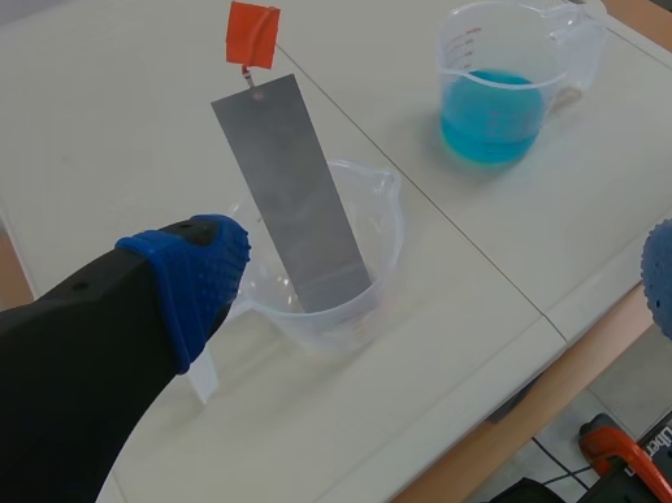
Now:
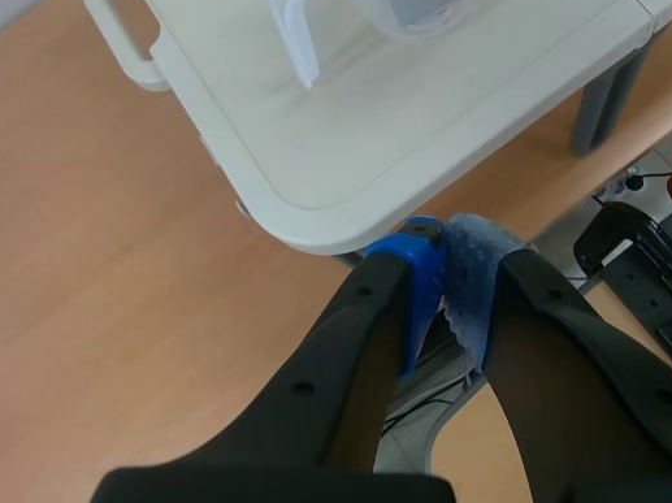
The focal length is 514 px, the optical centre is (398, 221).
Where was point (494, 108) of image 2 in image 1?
[413, 443]
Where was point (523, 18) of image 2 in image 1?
[441, 335]
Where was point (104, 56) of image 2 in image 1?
out of view
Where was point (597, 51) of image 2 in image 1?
[517, 379]
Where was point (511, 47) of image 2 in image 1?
[430, 368]
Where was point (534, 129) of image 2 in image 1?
hidden
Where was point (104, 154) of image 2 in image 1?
out of view
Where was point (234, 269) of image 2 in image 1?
out of view
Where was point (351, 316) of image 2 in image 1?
on the gripper
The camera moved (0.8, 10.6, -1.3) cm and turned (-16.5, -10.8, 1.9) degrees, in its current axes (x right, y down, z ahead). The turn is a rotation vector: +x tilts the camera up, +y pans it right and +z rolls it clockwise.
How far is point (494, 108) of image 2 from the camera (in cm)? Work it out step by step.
Same point in image 1: (413, 443)
Lens distortion: small
Without the rotation = (413, 443) rotated by (16.5, 10.8, -1.9) degrees = (512, 283)
Disparity in y = 283 - 108 = 175 px
Pixels from centre = 283 - 221 = 62 px
Depth = (focal length * move down - pixels from centre * move ahead) / disparity = (514 * 10.6 - 62 * (-1.3)) / 175 = (5448.4 - (-80.6)) / 175 = 5529 / 175 = 31.6 cm
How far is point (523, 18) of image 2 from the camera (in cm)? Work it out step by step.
Same point in image 1: (441, 335)
Lens distortion: small
Without the rotation = (441, 335) rotated by (16.5, 10.8, -1.9) degrees = (541, 183)
Disparity in y = 183 - 18 = 165 px
Pixels from centre = 183 - 221 = -38 px
Depth = (focal length * move down - pixels from centre * move ahead) / disparity = (514 * 10.6 - (-38) * (-1.3)) / 165 = (5448.4 - 49.4) / 165 = 5399 / 165 = 32.7 cm
